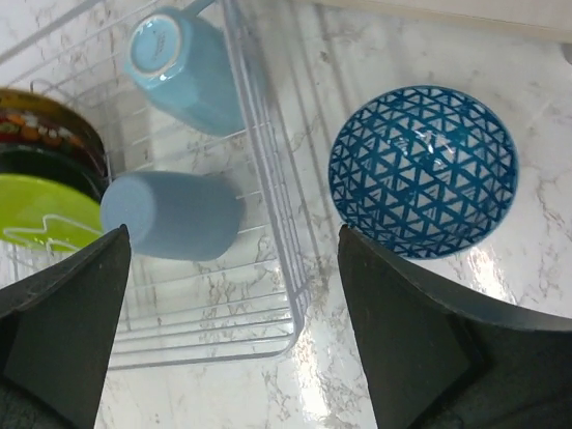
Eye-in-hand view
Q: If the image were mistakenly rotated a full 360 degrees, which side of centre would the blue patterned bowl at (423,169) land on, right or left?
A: Right.
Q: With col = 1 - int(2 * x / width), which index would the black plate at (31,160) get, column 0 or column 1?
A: Column 1.
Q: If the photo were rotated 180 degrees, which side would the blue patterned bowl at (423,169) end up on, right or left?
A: Left.
